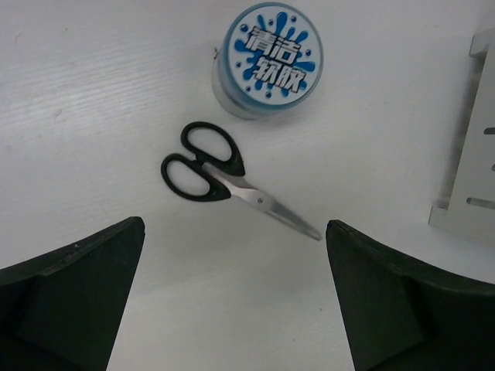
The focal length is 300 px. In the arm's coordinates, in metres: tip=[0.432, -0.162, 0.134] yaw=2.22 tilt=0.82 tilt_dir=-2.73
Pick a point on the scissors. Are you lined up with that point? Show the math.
Scissors: at (220, 177)
Spot straight below the gripper: (207, 199)
Offset right in the picture ≈ 0.010 m
Offset up in the picture ≈ 0.018 m
Picture right, in the arm's axes = (cos(yaw), sin(yaw)) = (cos(2.22), sin(2.22)) = (-0.605, 0.797)
Picture up, in the arm's axes = (-sin(yaw), cos(yaw)) = (-0.797, -0.605)
Move = offset right · picture right + offset up · picture up = 0.010 · (-0.605, 0.797) + 0.018 · (-0.797, -0.605) = (-0.020, -0.003) m
New position = tip + move = (0.432, -0.162) + (-0.020, -0.003) = (0.412, -0.165) m
Distance to move = √((-0.020)² + (-0.003)²) = 0.02022 m
Lined up (within 0.02 m)? 0.02022 ≥ 0.02, so no
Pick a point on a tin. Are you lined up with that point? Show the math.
Tin: at (267, 58)
Spot straight below the gripper: (207, 199)
Offset right in the picture ≈ 0.029 m
Offset up in the picture ≈ 0.093 m
Picture right, in the arm's axes = (cos(yaw), sin(yaw)) = (cos(2.22), sin(2.22)) = (-0.605, 0.797)
Picture up, in the arm's axes = (-sin(yaw), cos(yaw)) = (-0.797, -0.605)
Move = offset right · picture right + offset up · picture up = 0.029 · (-0.605, 0.797) + 0.093 · (-0.797, -0.605) = (-0.092, -0.033) m
New position = tip + move = (0.432, -0.162) + (-0.092, -0.033) = (0.340, -0.195) m
Distance to move = √((-0.092)² + (-0.033)²) = 0.098 m
Lined up (within 0.02 m)? 0.098 ≥ 0.02, so no
